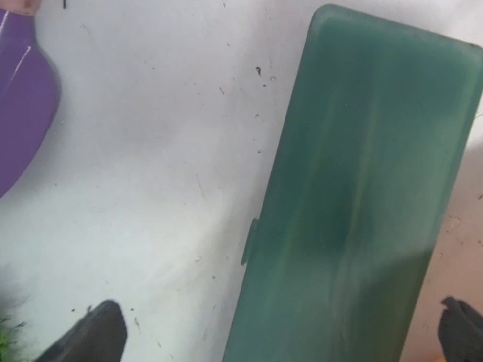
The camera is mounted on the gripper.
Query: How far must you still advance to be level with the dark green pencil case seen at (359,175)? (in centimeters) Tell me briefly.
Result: About 4.3 centimetres, forward only.
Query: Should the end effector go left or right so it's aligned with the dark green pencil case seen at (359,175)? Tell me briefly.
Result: Right.
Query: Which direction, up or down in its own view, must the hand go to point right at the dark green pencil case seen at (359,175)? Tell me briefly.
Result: Up from the camera's view.
